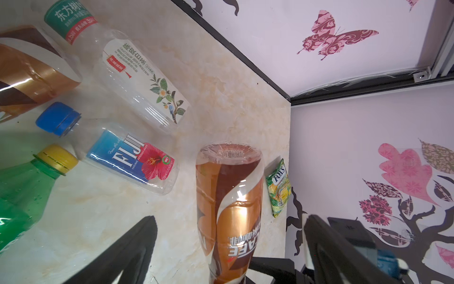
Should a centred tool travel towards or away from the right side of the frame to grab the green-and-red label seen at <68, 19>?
away from

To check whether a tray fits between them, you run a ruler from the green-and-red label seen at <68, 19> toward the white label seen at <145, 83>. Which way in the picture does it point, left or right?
right

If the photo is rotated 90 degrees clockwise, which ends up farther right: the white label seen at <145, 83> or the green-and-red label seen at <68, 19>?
the green-and-red label

